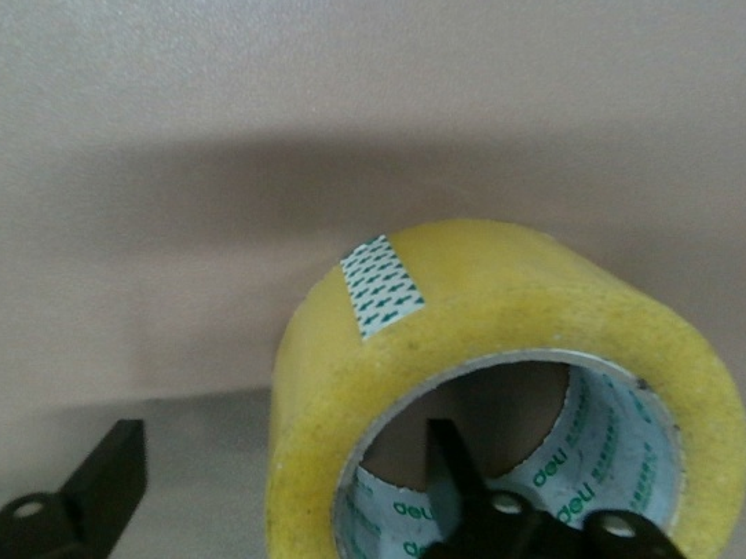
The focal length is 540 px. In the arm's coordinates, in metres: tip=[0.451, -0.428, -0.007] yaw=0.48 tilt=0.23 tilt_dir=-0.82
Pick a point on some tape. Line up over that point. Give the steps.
Tape: at (479, 298)
Where the gripper would land: (286, 436)
Error right in the image ≈ 0.040 m
Error up in the image ≈ 0.064 m
Image right, in the arm's axes = (cos(yaw), sin(yaw)) = (cos(0.48), sin(0.48)) = (0.887, 0.462)
Image up, in the arm's axes = (-sin(yaw), cos(yaw)) = (-0.462, 0.887)
Move = error right × image right + error up × image up = 0.040 × (0.887, 0.462) + 0.064 × (-0.462, 0.887) = (0.006, 0.075) m
Target = tip + move = (0.451, -0.428) + (0.006, 0.075) = (0.457, -0.353) m
Length of the move = √(0.006² + 0.075²) = 0.075 m
Already lined up (within 0.02 m)? 0.075 ≥ 0.02, so no
